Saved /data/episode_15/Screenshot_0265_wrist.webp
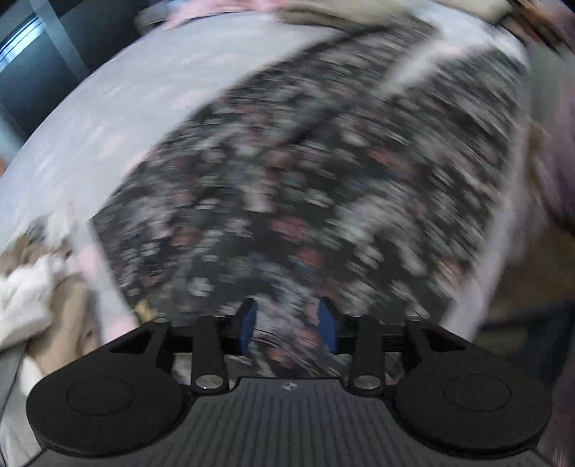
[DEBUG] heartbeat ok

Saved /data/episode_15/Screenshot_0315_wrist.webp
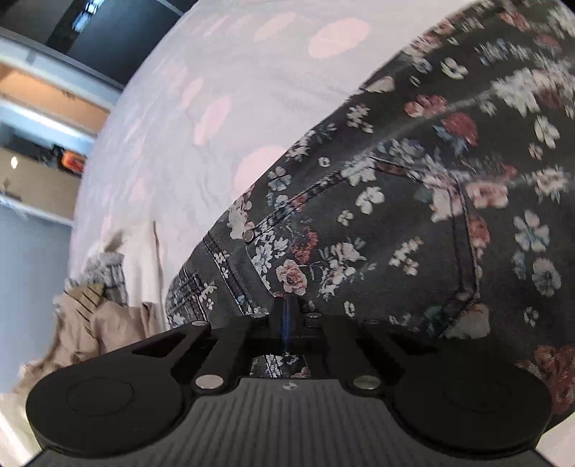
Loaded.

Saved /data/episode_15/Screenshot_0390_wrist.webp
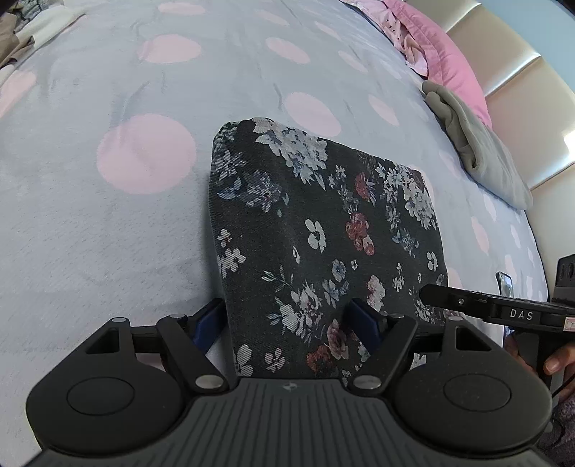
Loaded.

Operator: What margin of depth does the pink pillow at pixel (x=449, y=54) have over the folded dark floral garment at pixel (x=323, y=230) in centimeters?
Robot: By about 44.9cm.
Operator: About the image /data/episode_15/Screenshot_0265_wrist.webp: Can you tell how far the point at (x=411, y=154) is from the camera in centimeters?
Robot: It's roughly 24.0cm from the lens.
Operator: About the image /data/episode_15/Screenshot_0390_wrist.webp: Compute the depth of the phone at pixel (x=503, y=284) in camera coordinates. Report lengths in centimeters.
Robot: 36.1cm or so.
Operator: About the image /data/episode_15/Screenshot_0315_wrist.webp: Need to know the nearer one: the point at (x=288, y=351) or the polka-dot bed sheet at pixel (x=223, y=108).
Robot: The point at (x=288, y=351) is closer to the camera.
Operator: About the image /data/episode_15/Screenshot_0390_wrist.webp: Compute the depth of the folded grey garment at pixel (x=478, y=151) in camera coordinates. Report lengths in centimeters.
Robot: 42.0cm, roughly.
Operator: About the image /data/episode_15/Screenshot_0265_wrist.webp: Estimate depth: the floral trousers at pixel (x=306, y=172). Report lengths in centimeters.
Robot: Roughly 25.1cm from the viewpoint.
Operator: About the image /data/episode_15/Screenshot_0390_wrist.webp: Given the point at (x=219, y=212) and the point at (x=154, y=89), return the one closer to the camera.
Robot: The point at (x=219, y=212), by the look of it.
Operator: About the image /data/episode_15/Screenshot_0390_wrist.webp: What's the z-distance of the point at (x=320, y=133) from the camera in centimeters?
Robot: Approximately 25.4cm.
